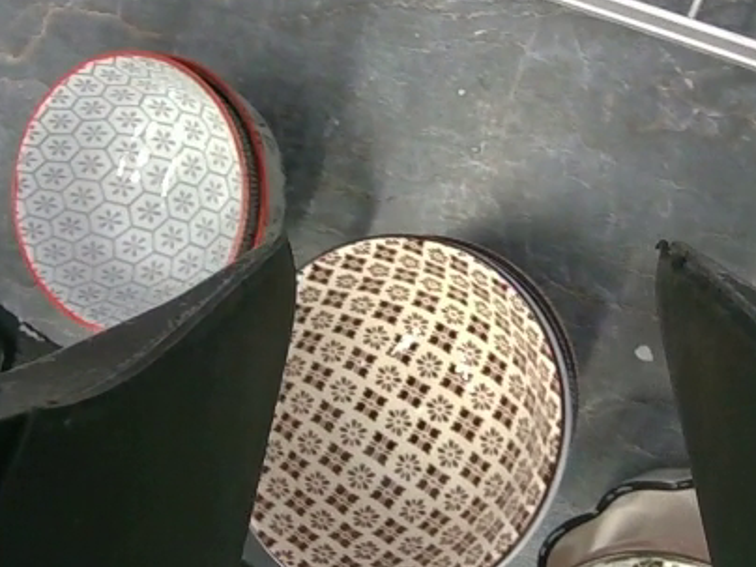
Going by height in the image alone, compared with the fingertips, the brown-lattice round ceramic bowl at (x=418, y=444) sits lower.
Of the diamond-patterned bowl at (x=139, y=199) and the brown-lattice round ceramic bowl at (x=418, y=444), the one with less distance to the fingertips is the brown-lattice round ceramic bowl.
